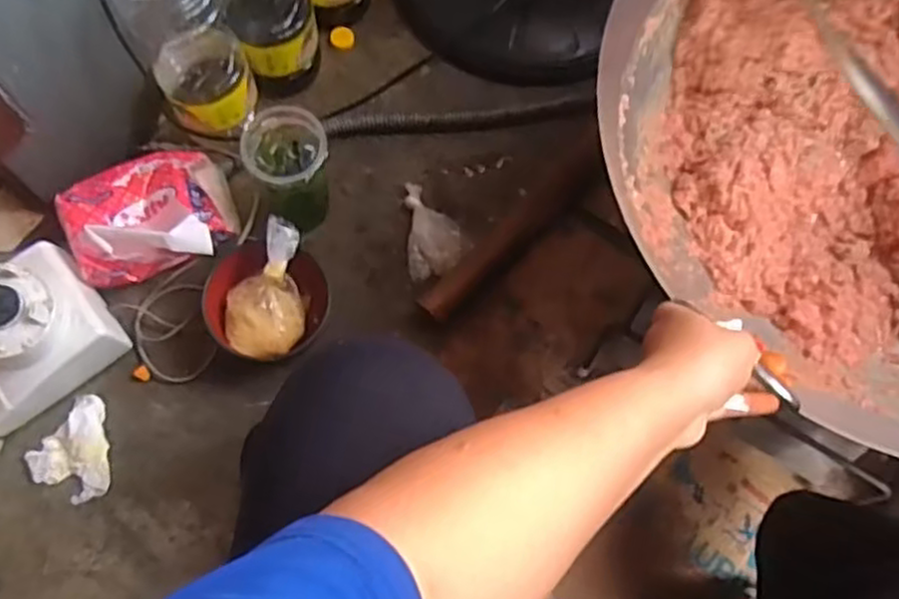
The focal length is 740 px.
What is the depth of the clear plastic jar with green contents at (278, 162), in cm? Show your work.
Endpoints: (301, 108), (301, 234)
True size ≈ 14.8 cm
Apparent size = 234 - 108 = 126 px
Depth = focal length × true size / apparent size = 740 × 14.8 / 126 = 86.9 cm
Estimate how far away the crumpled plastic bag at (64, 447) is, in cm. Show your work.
Endpoints: (79, 396), (79, 504)
True size ≈ 12.5 cm
Apparent size = 504 - 396 = 108 px
Depth = focal length × true size / apparent size = 740 × 12.5 / 108 = 85.6 cm
